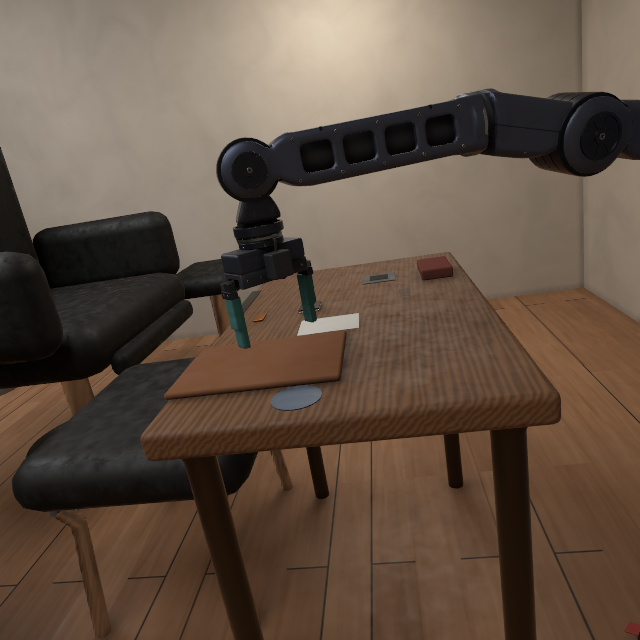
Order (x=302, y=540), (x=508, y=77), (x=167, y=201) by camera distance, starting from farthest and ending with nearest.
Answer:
(x=167, y=201) > (x=508, y=77) > (x=302, y=540)

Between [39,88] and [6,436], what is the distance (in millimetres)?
2360

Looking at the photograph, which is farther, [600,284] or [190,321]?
[190,321]

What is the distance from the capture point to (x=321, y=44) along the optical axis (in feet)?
10.79

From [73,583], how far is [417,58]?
10.837 feet

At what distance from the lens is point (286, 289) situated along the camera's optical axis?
147.8 cm

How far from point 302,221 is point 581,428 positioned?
7.562ft

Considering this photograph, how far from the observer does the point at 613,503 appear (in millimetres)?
1597

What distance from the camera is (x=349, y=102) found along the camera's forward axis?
3380mm

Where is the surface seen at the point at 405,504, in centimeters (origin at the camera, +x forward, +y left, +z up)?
(175.1, -29.2, -63.0)

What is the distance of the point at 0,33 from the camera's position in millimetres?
3448

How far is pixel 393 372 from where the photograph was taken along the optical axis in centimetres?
81.8

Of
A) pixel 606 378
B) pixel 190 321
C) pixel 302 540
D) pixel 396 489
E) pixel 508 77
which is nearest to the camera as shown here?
pixel 302 540

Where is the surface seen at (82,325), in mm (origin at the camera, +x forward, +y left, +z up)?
(1906, 883, -20)

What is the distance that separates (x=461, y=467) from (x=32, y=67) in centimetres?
373.8

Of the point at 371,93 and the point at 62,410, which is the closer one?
the point at 62,410

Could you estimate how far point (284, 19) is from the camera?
3263mm

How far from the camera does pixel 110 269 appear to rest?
2797 mm

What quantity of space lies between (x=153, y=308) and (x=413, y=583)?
158.8cm

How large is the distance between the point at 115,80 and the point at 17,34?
70.9 centimetres

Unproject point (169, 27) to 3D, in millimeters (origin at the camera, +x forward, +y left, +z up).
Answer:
(3340, 981, 1906)

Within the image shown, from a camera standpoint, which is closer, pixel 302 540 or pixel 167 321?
pixel 302 540

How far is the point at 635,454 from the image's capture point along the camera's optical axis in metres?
1.80
